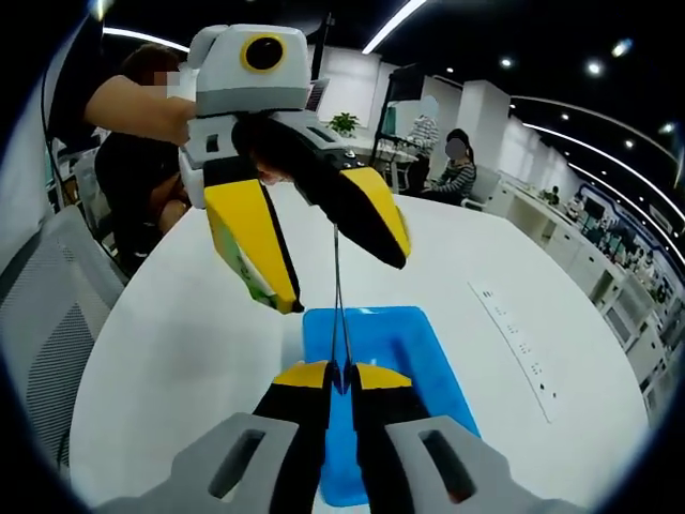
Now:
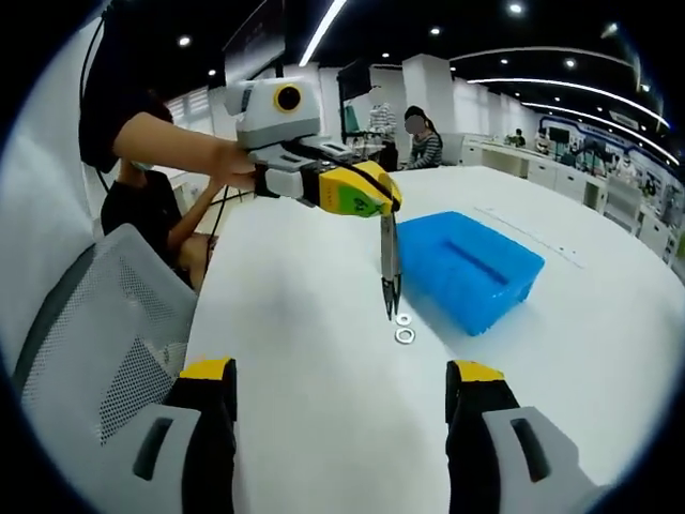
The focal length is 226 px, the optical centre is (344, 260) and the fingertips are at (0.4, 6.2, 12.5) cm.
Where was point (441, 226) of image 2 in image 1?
[393, 322]
